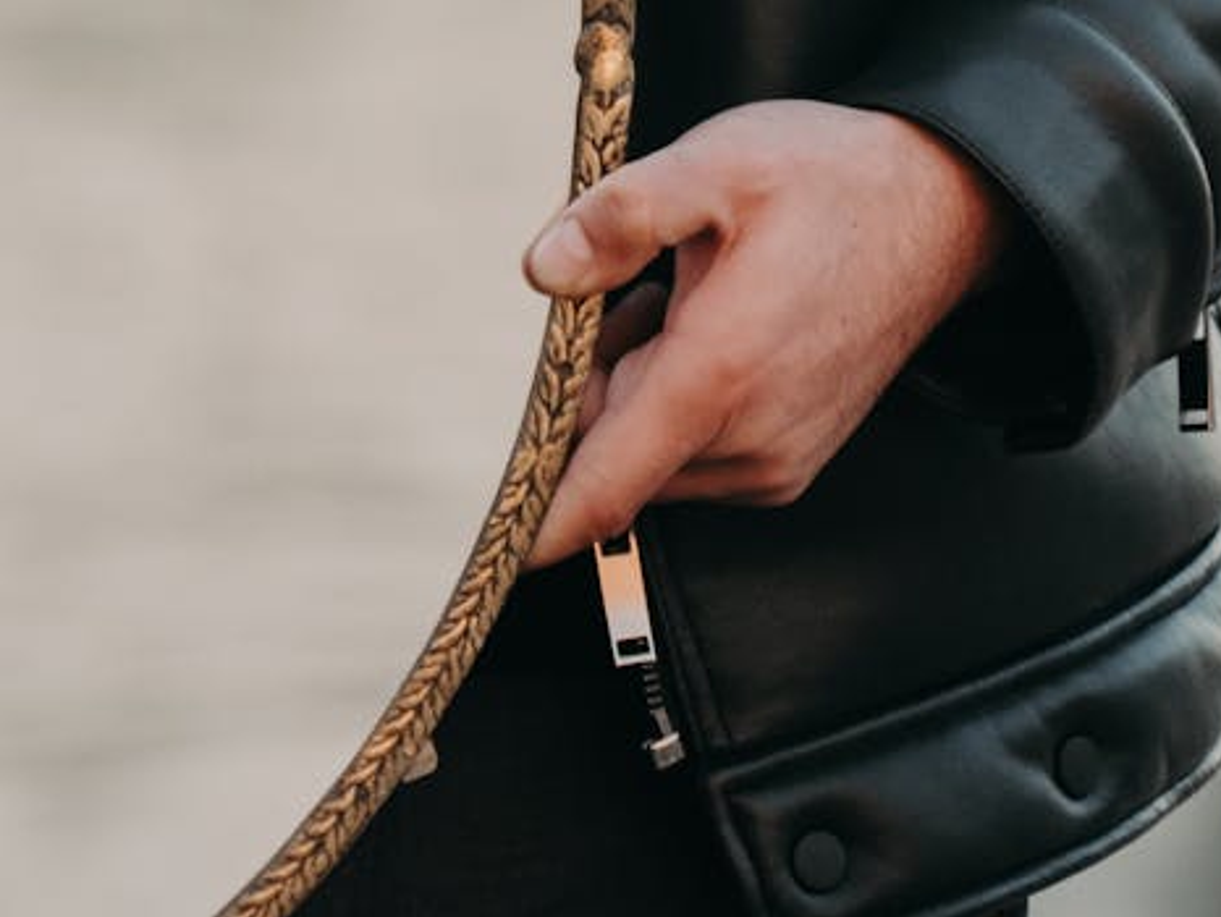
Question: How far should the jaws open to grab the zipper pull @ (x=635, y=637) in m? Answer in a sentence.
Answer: A gripper closing on the zipper pull @ (x=635, y=637) needs an opening of about 0.01 metres.

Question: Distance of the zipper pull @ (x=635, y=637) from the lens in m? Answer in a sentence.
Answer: The zipper pull @ (x=635, y=637) sits 1.41 metres from the camera.

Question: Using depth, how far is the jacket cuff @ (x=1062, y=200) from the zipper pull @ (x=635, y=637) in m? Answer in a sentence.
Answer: The zipper pull @ (x=635, y=637) lies at a distance from the jacket cuff @ (x=1062, y=200) of about 0.17 metres.

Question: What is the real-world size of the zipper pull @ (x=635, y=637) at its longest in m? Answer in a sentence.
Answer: At its longest, the zipper pull @ (x=635, y=637) measures roughly 0.07 metres.

